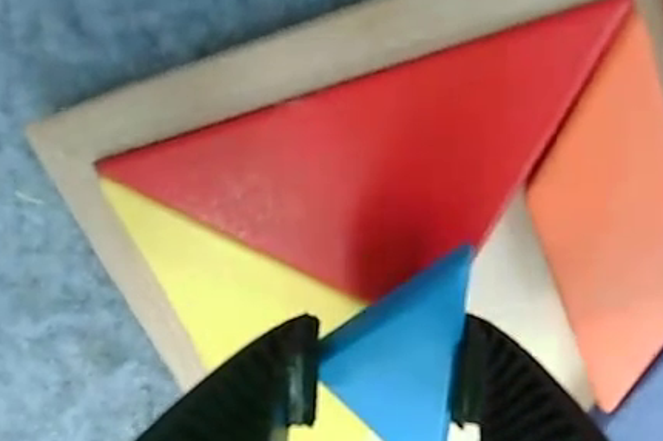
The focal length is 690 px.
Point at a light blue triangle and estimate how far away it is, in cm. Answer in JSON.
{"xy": [400, 363], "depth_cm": 11.2}
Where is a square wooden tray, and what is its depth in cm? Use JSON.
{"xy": [353, 39], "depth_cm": 10.9}
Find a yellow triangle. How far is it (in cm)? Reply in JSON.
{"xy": [222, 278], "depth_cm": 13.5}
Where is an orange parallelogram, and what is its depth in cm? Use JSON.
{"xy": [623, 210], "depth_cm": 11.5}
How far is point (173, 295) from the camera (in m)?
0.14
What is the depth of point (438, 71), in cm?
10.8
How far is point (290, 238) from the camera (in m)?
0.13
